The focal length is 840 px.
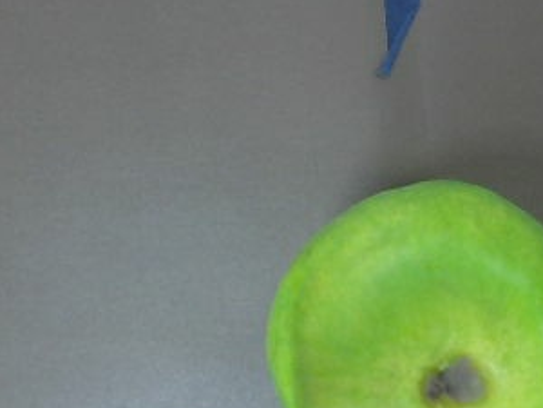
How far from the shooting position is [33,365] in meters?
0.254

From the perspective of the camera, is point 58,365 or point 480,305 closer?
point 480,305

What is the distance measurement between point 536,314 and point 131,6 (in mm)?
139

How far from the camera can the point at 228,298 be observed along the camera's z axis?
242 millimetres

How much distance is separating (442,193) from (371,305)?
0.104ft

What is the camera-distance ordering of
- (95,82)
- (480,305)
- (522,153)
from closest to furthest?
(480,305)
(522,153)
(95,82)

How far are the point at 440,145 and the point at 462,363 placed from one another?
0.071 metres

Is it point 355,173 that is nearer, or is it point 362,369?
point 362,369

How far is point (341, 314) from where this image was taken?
0.610ft

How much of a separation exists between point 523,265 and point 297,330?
54 mm

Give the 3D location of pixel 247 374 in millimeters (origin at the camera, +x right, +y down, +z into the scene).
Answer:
(-7, 49, 242)

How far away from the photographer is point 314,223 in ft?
0.774

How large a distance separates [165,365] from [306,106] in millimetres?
85

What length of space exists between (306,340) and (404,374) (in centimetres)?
2.4

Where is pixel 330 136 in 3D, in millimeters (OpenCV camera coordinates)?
(16, -18, 233)

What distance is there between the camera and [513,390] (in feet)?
0.579

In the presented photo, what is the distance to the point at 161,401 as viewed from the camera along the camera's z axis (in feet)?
0.811

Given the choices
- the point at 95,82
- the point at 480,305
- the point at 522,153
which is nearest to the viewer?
the point at 480,305

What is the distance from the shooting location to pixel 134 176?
0.244 metres

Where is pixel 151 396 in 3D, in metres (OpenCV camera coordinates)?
(-0.035, 0.056, 0.248)

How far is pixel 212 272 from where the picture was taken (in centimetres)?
24.2

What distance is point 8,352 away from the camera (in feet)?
0.837
